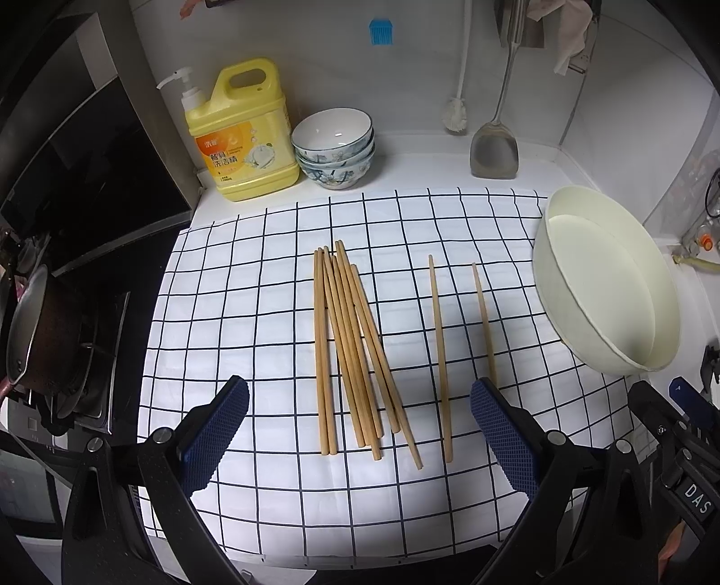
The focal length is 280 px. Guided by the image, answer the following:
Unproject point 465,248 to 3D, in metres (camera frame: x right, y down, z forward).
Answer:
(0.136, -0.068, 0.335)

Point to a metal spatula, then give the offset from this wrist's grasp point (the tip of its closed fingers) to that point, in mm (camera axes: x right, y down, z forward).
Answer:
(494, 148), offset (213, -276, 221)

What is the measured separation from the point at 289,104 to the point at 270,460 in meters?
0.475

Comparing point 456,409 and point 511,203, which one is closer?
point 456,409

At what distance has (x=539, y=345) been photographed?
27.1cm

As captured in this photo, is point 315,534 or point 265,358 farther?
point 265,358

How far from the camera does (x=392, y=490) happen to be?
21.4cm

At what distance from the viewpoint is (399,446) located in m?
0.235

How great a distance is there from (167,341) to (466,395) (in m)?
0.360

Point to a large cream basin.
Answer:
(607,279)

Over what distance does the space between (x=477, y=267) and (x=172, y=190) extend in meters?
0.479

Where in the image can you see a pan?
[35, 329]

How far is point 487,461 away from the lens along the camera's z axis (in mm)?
219

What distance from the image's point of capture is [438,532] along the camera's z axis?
0.605ft

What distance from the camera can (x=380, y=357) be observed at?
10.77 inches

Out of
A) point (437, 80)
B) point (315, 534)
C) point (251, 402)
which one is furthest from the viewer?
point (437, 80)

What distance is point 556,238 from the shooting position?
0.314 m

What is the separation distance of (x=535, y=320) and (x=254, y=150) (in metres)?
0.430

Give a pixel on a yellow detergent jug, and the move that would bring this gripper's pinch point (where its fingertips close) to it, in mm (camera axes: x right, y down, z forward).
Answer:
(243, 130), offset (-154, -260, 160)

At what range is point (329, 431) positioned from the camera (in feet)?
0.794

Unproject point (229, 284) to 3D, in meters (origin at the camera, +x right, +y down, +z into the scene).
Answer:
(-0.169, -0.022, 0.328)

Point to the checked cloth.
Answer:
[252, 288]
